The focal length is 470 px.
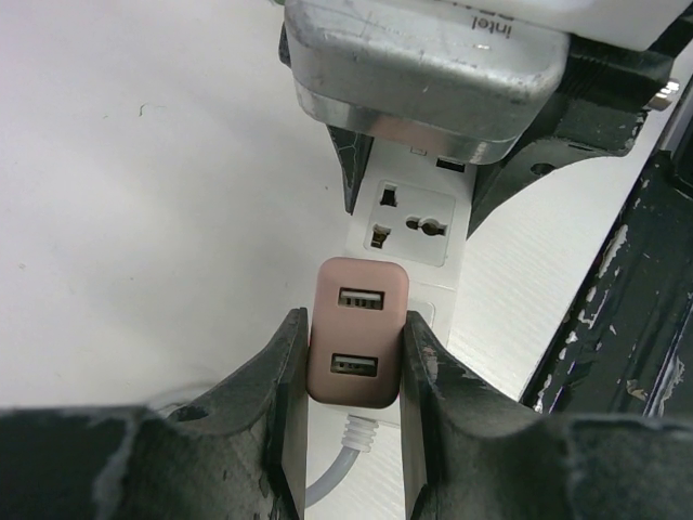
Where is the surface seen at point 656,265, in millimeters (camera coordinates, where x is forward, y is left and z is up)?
(306, -210, -4)

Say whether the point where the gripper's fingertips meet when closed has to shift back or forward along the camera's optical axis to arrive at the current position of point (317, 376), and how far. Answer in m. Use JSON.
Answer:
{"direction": "back", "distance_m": 0.024}

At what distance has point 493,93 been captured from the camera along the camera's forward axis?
0.064m

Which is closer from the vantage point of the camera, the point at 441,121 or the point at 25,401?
the point at 441,121

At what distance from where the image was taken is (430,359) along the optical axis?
101mm

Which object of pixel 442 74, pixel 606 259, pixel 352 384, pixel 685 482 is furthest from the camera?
pixel 606 259

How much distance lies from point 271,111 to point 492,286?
0.624 feet

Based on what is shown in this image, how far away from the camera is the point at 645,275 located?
0.303m

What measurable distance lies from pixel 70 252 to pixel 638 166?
388 millimetres

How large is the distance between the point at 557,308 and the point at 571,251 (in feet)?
0.138

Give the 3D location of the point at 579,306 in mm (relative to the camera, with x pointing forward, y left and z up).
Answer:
(294, -150, -29)

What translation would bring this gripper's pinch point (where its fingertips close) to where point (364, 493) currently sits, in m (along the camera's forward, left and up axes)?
(0.098, -0.006, -0.105)

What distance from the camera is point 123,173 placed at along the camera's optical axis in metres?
0.300

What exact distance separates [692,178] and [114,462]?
0.400 metres

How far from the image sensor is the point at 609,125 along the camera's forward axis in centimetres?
12.2

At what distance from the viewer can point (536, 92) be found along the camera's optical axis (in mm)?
63

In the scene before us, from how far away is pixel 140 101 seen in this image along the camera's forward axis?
32.0 cm

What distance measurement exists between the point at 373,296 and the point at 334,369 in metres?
0.023

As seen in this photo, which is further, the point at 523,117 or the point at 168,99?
the point at 168,99

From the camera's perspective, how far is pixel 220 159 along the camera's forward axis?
0.309m

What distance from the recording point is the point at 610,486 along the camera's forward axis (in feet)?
0.101

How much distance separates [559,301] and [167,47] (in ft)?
1.055

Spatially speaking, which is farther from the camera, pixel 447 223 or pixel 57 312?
pixel 57 312

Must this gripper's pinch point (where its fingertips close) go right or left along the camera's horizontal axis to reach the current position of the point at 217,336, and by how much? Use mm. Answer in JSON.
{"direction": "left", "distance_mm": 77}

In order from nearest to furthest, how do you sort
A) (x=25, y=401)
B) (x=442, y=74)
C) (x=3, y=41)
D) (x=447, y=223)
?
1. (x=442, y=74)
2. (x=447, y=223)
3. (x=25, y=401)
4. (x=3, y=41)

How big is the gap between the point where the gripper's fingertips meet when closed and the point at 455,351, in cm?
14.6

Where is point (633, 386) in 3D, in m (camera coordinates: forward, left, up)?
(0.276, -0.175, -0.077)
